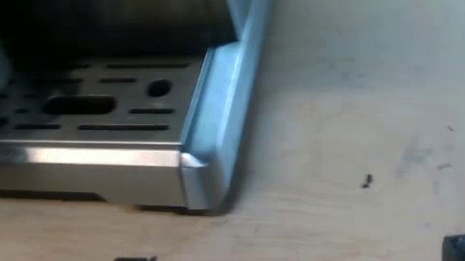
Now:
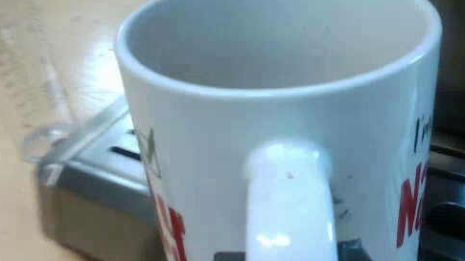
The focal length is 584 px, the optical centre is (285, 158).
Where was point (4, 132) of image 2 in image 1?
out of view
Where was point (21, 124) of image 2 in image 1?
out of view
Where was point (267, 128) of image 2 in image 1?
out of view
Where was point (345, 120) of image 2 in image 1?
out of view
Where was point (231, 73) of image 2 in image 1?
out of view
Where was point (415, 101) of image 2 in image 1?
out of view
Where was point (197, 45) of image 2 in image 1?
out of view
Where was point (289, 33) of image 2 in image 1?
out of view
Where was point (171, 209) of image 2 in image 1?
out of view
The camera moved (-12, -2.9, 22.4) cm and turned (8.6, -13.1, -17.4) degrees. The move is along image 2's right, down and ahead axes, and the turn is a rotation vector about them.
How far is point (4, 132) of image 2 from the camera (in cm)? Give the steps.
Same point in image 1: out of view, so can't triangulate
Depth: about 40.5 cm
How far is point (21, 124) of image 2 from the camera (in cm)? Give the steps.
Same point in image 1: out of view, so can't triangulate
Depth: about 36.1 cm
